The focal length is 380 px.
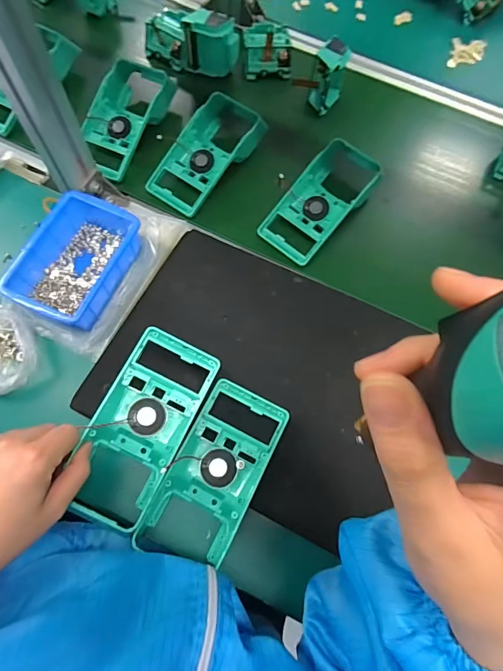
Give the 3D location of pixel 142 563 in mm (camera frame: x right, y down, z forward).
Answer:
(-85, 178, 296)

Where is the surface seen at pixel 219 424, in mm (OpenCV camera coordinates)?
(-32, 87, 373)

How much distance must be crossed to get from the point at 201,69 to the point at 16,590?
713mm

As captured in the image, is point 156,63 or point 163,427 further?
point 156,63

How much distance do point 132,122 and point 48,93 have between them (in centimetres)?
17.8

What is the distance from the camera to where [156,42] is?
60.2cm

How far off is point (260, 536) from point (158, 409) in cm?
16.4

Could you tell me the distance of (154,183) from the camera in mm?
518

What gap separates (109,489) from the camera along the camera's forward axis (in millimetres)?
417

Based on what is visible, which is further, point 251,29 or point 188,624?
point 251,29

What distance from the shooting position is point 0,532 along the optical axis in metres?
0.262

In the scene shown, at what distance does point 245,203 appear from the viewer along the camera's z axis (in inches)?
21.04

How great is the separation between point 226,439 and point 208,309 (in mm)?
146

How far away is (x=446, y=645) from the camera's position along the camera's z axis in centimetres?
16.5

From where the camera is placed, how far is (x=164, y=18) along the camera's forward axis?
23.16 inches

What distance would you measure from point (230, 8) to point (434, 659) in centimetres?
84.2

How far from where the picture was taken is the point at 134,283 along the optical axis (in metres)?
0.462

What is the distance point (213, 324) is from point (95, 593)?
26.1 centimetres

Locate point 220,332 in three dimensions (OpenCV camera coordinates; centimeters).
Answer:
(-3.5, -0.3, 42.6)

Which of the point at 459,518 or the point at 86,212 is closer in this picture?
the point at 459,518

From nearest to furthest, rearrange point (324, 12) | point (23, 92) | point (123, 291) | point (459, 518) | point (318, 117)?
point (459, 518)
point (23, 92)
point (123, 291)
point (318, 117)
point (324, 12)

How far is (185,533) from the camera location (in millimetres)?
383

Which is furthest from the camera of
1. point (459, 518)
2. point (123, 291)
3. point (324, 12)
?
point (324, 12)
